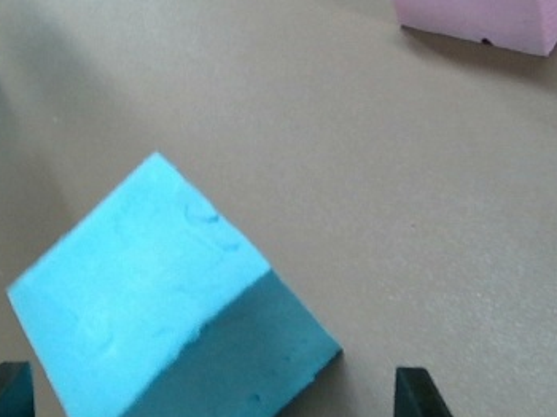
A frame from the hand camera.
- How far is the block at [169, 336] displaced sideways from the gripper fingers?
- left by 0.4 in
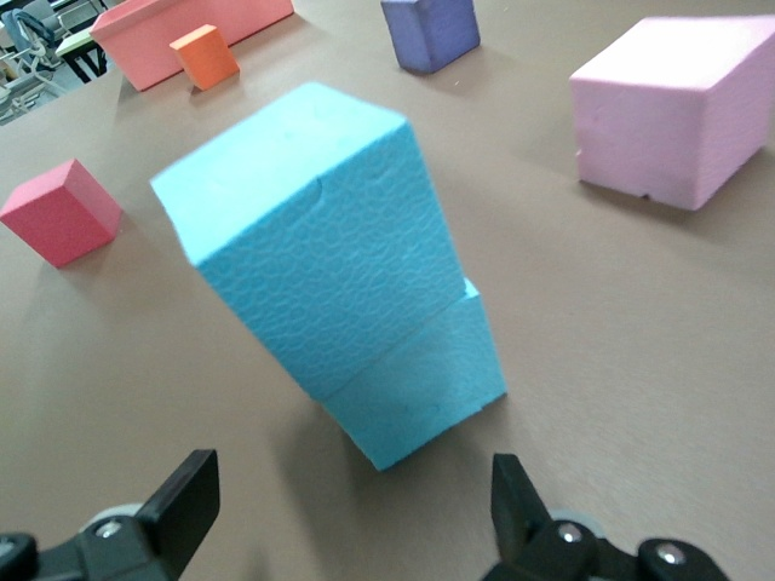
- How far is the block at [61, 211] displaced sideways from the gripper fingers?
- left by 10.4 in
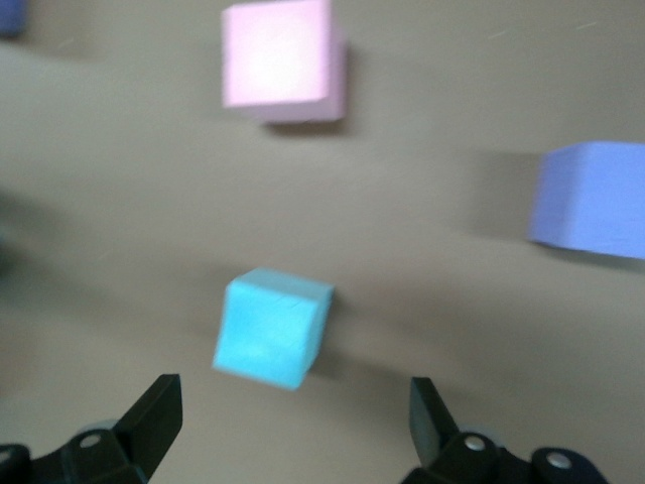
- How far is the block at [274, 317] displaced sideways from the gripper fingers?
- left by 0.8 in
